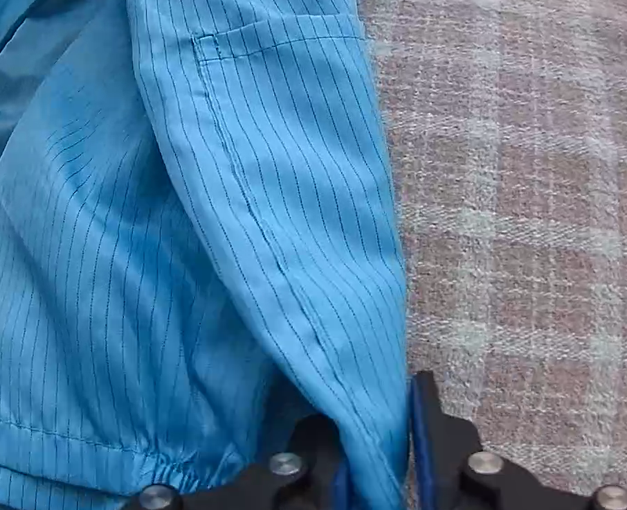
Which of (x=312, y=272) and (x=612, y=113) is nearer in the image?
(x=312, y=272)

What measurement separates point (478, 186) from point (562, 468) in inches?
4.58

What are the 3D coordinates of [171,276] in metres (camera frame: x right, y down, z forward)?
(-0.050, 0.007, 0.143)

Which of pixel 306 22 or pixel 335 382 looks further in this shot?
pixel 306 22

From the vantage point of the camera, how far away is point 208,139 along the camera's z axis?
12.5 cm

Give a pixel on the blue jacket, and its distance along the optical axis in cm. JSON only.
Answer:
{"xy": [190, 196], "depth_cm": 12.0}

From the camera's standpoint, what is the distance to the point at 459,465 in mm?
75

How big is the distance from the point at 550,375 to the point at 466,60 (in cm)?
14.8

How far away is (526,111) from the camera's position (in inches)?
6.54

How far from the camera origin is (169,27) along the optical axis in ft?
0.463

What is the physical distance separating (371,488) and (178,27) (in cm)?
16.3

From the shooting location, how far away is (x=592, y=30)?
172mm

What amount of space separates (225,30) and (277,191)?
6.9 cm

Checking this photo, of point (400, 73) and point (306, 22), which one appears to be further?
point (400, 73)

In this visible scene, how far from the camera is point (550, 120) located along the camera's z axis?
16.3 centimetres

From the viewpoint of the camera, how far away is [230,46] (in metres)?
0.138

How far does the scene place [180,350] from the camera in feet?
0.437

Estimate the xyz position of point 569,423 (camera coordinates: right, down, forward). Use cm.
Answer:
(9.2, 6.3, 12.7)
